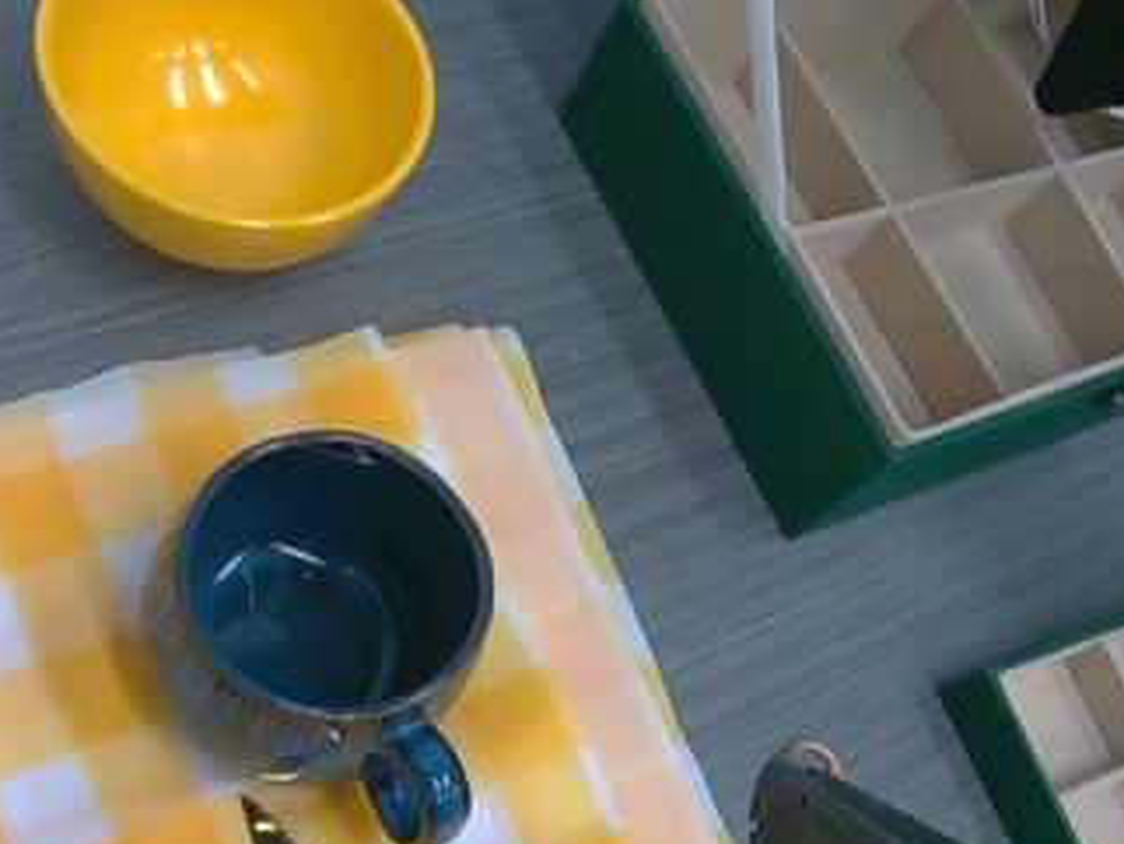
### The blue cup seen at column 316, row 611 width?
About 3.0in across.

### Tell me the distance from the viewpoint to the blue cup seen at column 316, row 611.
About 15.1in.

